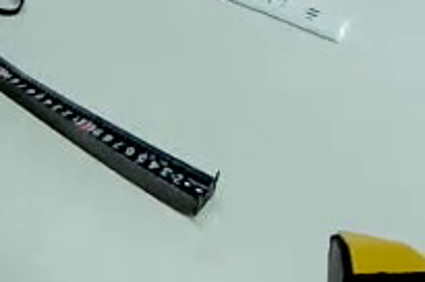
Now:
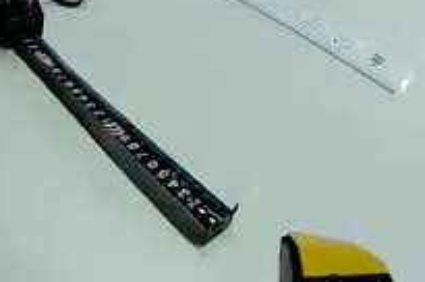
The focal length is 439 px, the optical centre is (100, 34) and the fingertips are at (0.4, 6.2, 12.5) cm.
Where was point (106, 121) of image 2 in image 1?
[76, 119]
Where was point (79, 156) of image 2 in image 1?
[52, 155]
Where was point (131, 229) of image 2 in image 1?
[116, 213]
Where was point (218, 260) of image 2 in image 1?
[211, 227]
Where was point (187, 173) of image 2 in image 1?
[165, 153]
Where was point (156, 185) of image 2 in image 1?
[138, 169]
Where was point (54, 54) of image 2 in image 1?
[10, 65]
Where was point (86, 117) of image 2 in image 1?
[54, 119]
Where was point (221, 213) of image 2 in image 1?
[205, 182]
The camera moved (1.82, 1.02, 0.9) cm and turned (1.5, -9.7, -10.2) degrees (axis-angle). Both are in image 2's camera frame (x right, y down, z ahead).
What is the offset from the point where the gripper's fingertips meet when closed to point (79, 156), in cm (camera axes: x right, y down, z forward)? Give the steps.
Same point in image 1: (52, 155)
Lens distortion: too large to triangulate
Estimated depth ≈ 29.0 cm
Right of the camera ≈ -1.4 cm
Down from the camera ≈ 8.3 cm
From the fingertips = (right, down, depth) - fingertips = (-1.4, 8.3, 29.0) - (0.4, 6.2, 12.5) = (-1.8, 2.1, 16.5) cm
Is that point where the fingertips would close? no
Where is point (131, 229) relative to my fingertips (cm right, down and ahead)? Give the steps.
Same point in image 1: (116, 213)
Lens distortion: too large to triangulate
Estimated depth ≈ 24.2 cm
Right of the camera ≈ 1.9 cm
Down from the camera ≈ 11.6 cm
From the fingertips = (right, down, depth) - fingertips = (1.9, 11.6, 24.2) - (0.4, 6.2, 12.5) = (1.5, 5.4, 11.7) cm
Is that point where the fingertips would close? no
